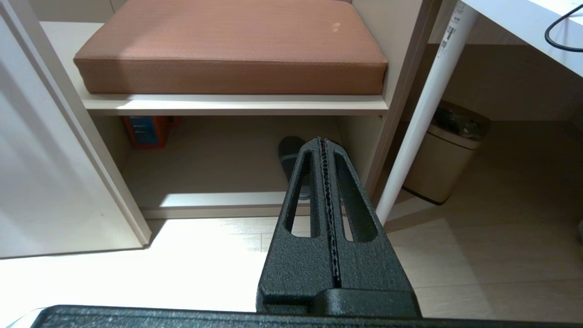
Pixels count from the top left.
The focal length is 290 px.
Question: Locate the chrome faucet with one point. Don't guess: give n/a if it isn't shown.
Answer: n/a

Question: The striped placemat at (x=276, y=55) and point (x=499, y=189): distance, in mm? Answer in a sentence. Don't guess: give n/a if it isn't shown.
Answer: n/a

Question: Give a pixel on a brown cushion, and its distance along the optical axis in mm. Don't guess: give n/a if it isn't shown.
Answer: (x=227, y=45), 680 millimetres

